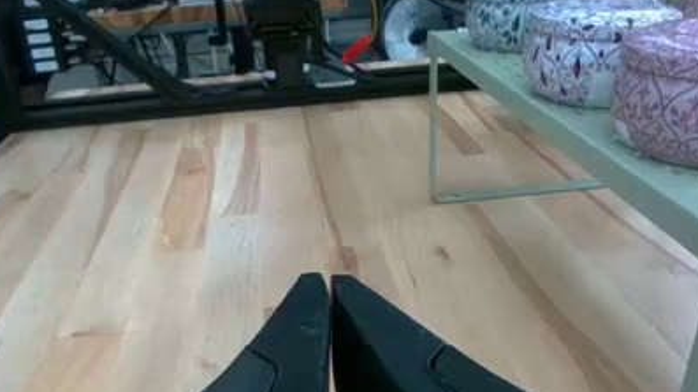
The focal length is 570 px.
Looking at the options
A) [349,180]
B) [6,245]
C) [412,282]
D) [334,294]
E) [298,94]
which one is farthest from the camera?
[298,94]

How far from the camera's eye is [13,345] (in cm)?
32.9

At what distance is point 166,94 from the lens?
70.6cm

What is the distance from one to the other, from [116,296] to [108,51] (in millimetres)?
399

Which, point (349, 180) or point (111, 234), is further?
point (349, 180)

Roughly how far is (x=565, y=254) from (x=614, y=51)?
0.198 metres

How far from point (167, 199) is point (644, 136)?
39.6 cm

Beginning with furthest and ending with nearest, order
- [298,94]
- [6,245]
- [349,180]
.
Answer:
[298,94] > [349,180] > [6,245]

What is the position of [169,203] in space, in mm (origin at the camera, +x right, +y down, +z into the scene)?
(-160, 6, 497)

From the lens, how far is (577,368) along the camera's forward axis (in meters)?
0.318

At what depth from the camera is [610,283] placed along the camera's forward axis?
1.266 feet

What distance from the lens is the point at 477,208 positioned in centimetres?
47.6

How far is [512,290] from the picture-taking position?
0.380 metres

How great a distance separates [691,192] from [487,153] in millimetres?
384

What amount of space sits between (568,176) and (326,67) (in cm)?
34.4

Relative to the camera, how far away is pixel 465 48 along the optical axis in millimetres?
388

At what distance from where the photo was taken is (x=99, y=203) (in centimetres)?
50.0

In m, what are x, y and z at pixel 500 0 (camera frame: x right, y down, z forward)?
(0.090, -0.118, 0.360)

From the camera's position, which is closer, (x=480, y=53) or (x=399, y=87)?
(x=480, y=53)

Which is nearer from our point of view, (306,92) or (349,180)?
(349,180)

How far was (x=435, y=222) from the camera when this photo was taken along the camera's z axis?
460mm

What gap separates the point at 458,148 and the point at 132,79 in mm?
481

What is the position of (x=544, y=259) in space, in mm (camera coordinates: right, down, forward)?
(133, 44, 411)
